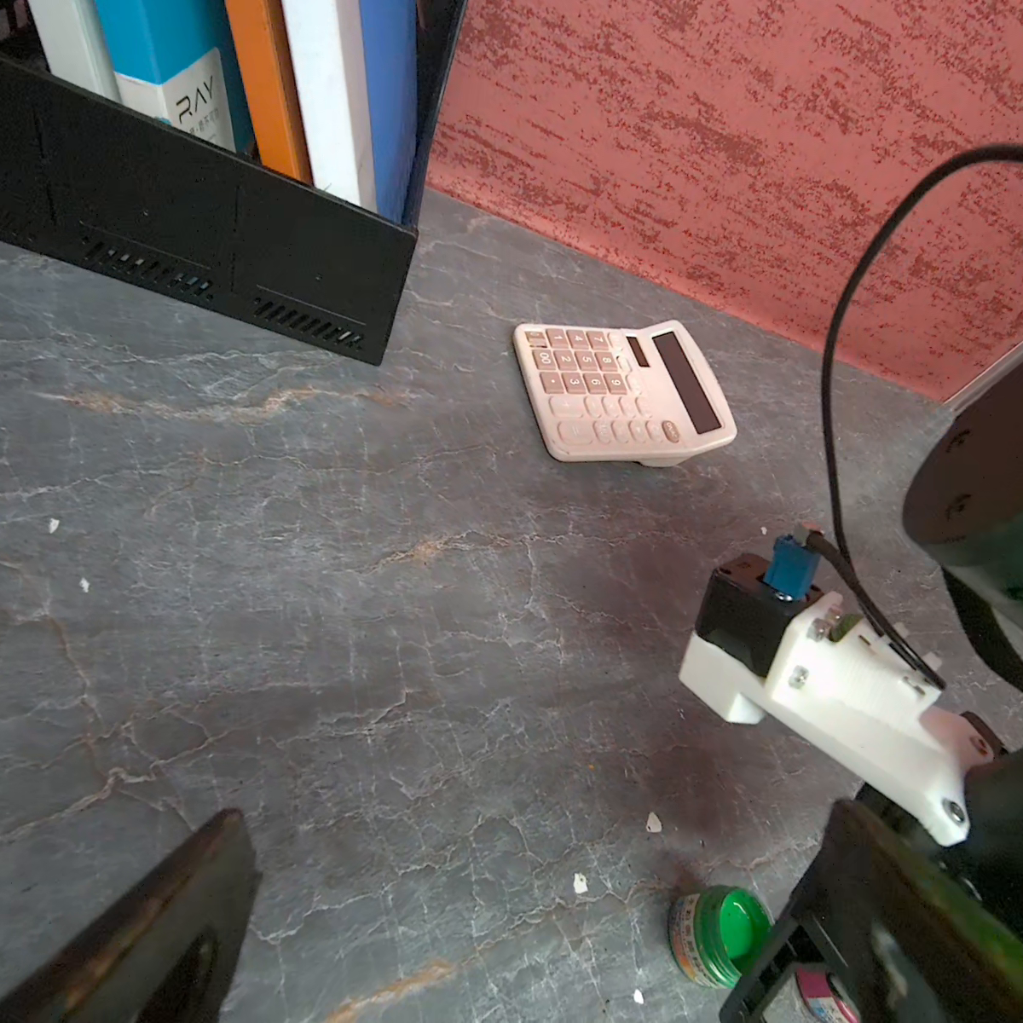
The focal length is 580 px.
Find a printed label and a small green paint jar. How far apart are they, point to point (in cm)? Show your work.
Printed label: at (187, 101), depth ≈ 26.9 cm
Small green paint jar: at (716, 921), depth ≈ 23.2 cm
Offset across the image ≈ 41.0 cm
Depth offset = 26.9 − 23.2 = 3.7 cm
Straight-line distance = √(offset across the image² + depth offset²) = √(41.0² + 3.7²) = 41.2 cm
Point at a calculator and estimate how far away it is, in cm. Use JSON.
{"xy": [625, 392], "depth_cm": 41.9}
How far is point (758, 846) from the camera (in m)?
0.294
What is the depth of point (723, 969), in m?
0.227
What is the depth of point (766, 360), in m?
0.608
